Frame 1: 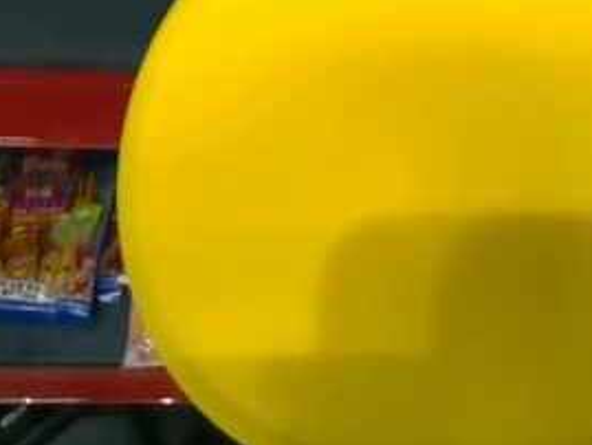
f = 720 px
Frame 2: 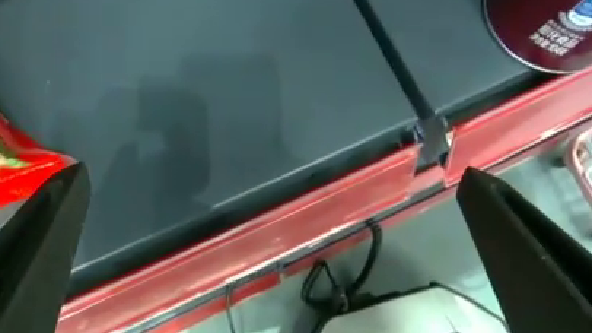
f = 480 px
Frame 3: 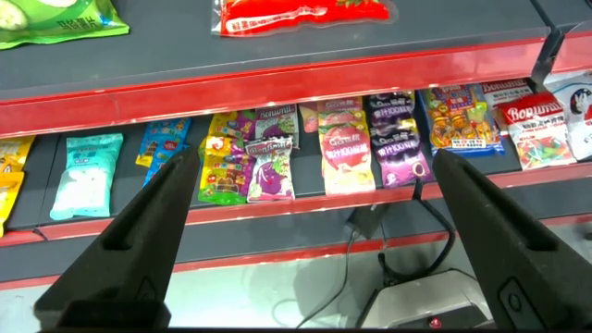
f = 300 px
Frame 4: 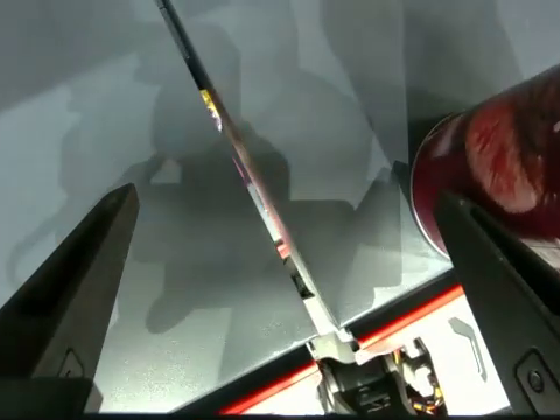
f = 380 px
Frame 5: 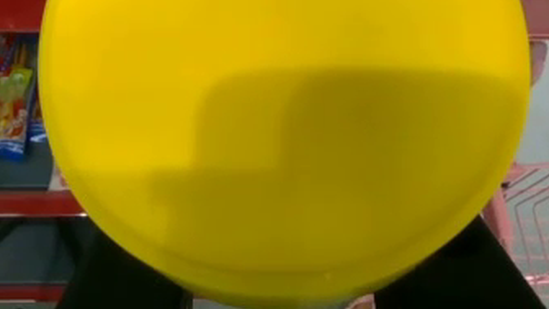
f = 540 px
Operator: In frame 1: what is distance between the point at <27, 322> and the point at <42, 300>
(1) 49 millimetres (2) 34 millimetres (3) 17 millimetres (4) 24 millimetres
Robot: (2) 34 millimetres
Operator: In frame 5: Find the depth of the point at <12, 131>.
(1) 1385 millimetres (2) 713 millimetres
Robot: (2) 713 millimetres
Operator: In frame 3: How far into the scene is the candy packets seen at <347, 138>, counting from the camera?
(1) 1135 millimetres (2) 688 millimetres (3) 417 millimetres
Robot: (2) 688 millimetres
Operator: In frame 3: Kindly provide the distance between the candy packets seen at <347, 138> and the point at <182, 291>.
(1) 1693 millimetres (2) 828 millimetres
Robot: (2) 828 millimetres
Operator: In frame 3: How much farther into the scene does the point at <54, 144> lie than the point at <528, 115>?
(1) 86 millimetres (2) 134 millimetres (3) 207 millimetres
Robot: (2) 134 millimetres
